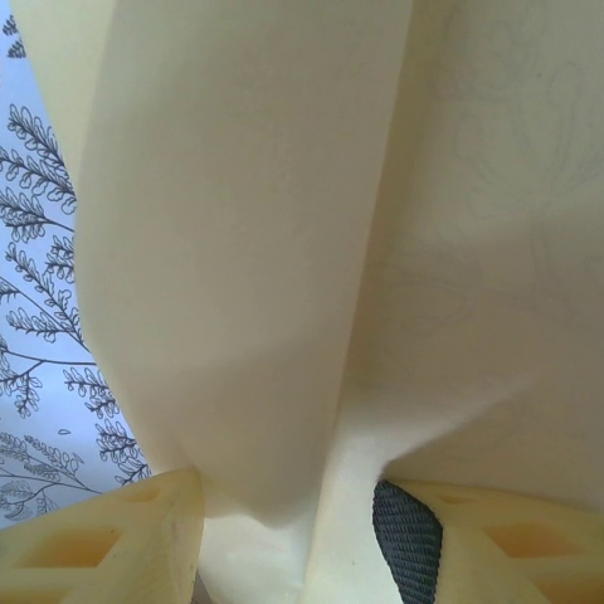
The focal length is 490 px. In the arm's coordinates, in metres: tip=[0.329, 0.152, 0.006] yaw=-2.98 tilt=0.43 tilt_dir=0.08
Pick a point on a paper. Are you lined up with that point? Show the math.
Paper: at (520, 346)
Going straight down, the gripper lands at: (305, 488)
Gap right in the picture ≈ 0.032 m
Gap up in the picture ≈ 0.036 m
Picture right, in the arm's axes = (cos(yaw), sin(yaw)) = (cos(-2.98), sin(-2.98)) = (-0.987, -0.161)
Picture up, in the arm's axes = (-sin(yaw), cos(yaw)) = (0.161, -0.987)
Move = gap right · picture right + gap up · picture up = 0.032 · (-0.987, -0.161) + 0.036 · (0.161, -0.987) = (-0.026, -0.041) m
Goal = tip + move = (0.329, 0.152) + (-0.026, -0.041) = (0.303, 0.111) m
Length of the move = √((-0.026)² + (-0.041)²) = 0.049 m
Lined up (within 0.02 m)? 0.049 ≥ 0.02, so no
